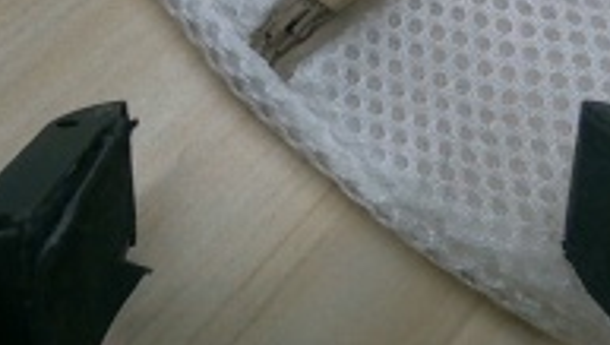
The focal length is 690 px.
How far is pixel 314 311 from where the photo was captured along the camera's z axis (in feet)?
0.38

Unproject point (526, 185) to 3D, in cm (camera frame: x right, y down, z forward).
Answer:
(3.9, 0.2, 12.2)

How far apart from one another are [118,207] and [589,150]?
0.06 metres

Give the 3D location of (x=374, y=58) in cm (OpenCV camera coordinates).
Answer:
(1.3, -2.1, 12.7)

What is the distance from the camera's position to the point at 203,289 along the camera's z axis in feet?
0.38

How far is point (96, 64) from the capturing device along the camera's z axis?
124 mm

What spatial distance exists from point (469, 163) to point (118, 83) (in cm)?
6.5

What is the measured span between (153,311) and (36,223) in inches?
1.97

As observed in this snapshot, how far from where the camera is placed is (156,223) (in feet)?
0.39

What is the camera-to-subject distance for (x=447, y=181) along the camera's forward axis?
123mm

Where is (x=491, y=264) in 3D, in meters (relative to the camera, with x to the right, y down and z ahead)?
(0.031, 0.015, 0.119)

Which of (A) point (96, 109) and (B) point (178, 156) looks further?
(B) point (178, 156)

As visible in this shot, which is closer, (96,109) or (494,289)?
(96,109)

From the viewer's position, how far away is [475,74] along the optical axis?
0.13m

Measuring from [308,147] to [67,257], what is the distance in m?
0.06

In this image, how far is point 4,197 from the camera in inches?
2.70

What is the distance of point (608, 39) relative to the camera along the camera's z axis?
0.13 m

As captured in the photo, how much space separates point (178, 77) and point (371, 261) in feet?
0.16

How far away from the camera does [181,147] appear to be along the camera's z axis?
0.12 m

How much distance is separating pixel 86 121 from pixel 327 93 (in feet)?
0.17

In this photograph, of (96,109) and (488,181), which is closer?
(96,109)
